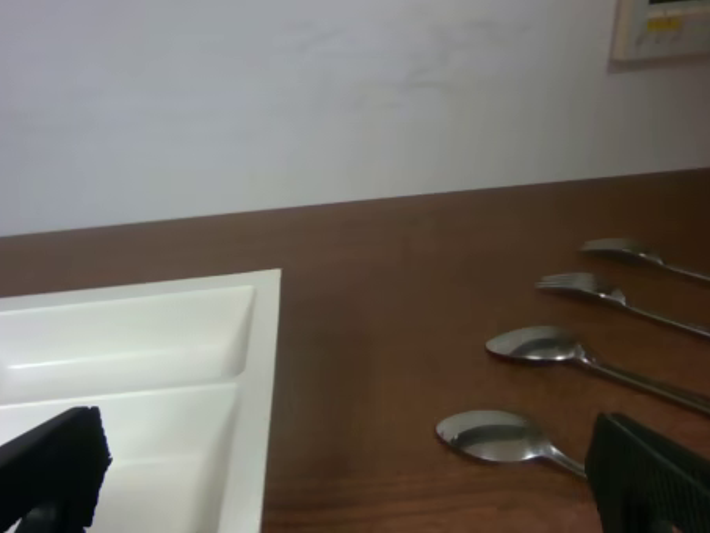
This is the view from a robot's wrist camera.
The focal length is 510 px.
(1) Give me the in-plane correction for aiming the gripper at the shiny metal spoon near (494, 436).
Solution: Right by 0.091 m, down by 0.159 m.
